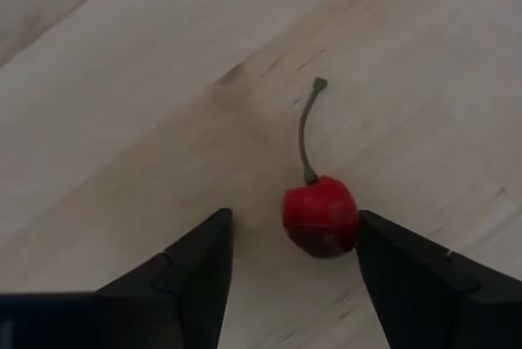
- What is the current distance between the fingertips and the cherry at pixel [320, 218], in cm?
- Around 1.2 centimeters, I'd say.
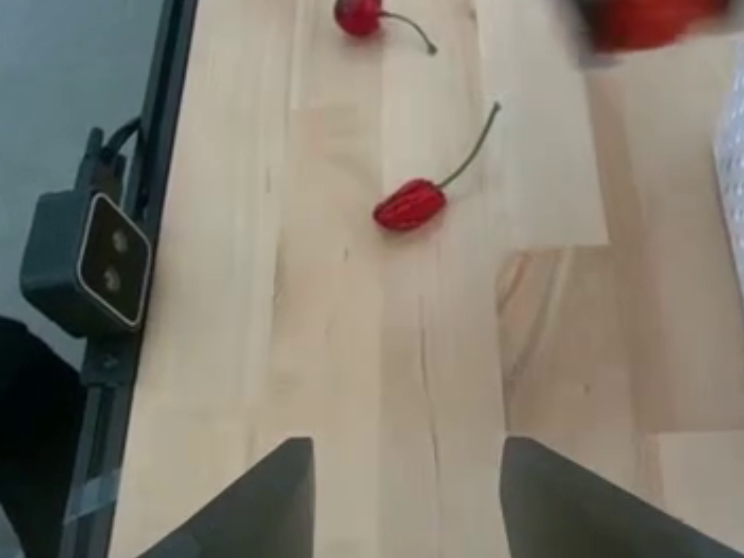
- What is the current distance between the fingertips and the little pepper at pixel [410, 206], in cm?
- Around 19.3 centimeters, I'd say.
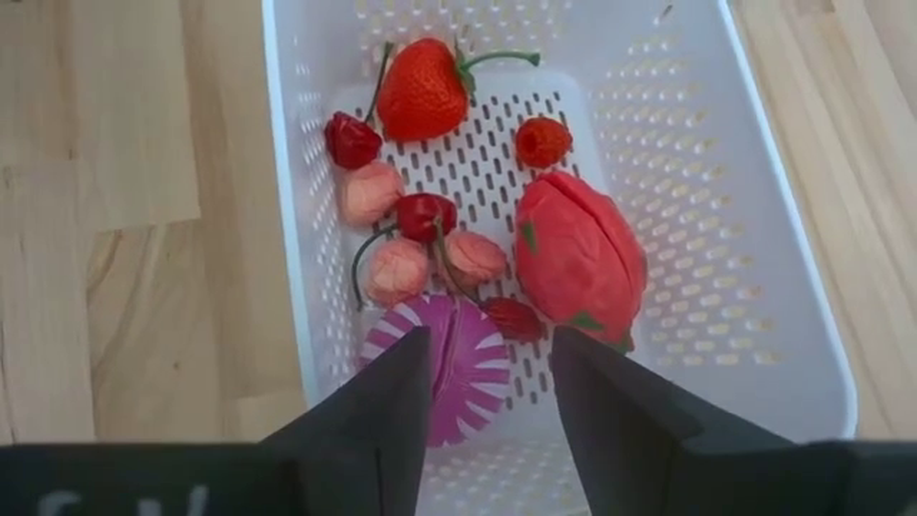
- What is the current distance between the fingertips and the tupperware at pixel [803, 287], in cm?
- Around 8.5 centimeters, I'd say.
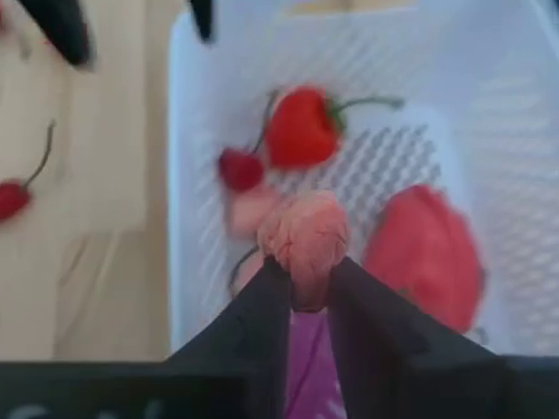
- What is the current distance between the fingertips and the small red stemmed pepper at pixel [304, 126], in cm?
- Around 10.9 centimeters, I'd say.
